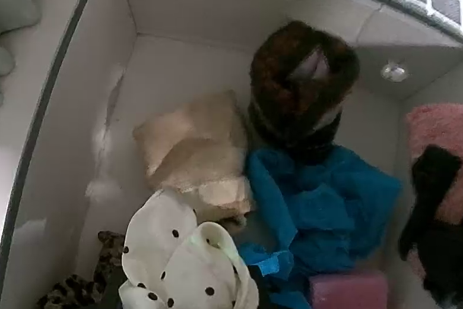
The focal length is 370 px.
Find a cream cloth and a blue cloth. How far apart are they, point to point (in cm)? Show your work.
Cream cloth: at (193, 149), depth ~ 19.1 cm
Blue cloth: at (318, 208), depth ~ 18.0 cm
Gap in the image plane ~ 7.2 cm
Depth gap = 19.1 - 18.0 = 1.1 cm
Straight-line distance = sqrt(gap in the image plane**2 + depth gap**2) = sqrt(7.2**2 + 1.1**2) = 7.3 cm
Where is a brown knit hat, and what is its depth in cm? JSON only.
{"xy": [303, 76], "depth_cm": 16.3}
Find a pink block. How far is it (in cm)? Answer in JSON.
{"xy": [350, 308], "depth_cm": 17.0}
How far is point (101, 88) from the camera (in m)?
0.198
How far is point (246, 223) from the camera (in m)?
0.201
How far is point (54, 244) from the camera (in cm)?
17.8
